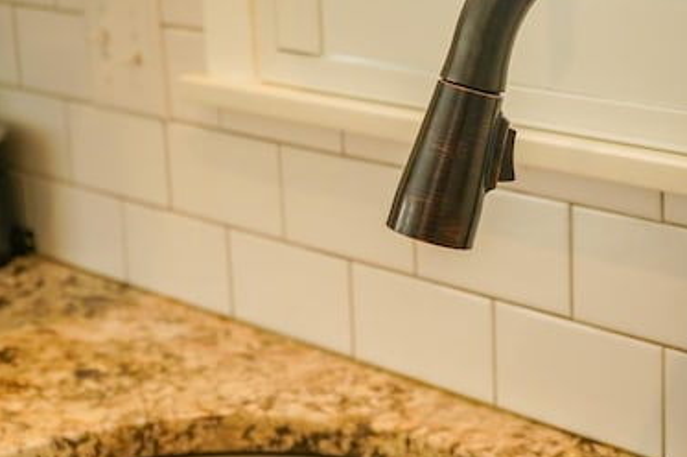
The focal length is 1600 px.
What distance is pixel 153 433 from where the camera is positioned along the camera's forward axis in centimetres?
139

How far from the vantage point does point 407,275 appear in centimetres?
142

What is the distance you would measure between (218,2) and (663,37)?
20.5 inches

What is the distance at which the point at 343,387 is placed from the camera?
1.43 metres

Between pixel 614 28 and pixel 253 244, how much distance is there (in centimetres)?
52

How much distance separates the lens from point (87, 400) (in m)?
1.43

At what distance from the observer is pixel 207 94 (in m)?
1.54

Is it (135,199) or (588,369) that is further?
(135,199)

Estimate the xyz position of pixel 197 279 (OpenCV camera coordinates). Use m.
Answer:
(-0.15, 0.05, 1.66)

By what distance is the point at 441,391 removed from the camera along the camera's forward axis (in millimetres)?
1410

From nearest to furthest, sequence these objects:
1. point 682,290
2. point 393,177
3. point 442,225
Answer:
1. point 442,225
2. point 682,290
3. point 393,177

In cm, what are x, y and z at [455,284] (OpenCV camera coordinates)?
(10, 5, 138)

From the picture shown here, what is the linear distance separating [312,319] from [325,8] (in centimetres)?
30

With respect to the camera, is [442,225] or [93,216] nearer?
[442,225]

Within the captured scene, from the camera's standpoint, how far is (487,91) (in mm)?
935

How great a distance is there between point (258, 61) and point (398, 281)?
0.84ft

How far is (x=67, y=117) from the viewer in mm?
1791

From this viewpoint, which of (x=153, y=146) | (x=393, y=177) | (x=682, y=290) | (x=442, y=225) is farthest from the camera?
(x=153, y=146)

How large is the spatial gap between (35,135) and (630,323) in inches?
33.9

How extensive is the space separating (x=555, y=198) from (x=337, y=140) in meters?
0.26

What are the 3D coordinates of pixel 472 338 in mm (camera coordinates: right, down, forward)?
(111, 94, 1372)

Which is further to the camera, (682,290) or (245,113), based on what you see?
(245,113)

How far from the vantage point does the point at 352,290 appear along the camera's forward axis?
4.86ft
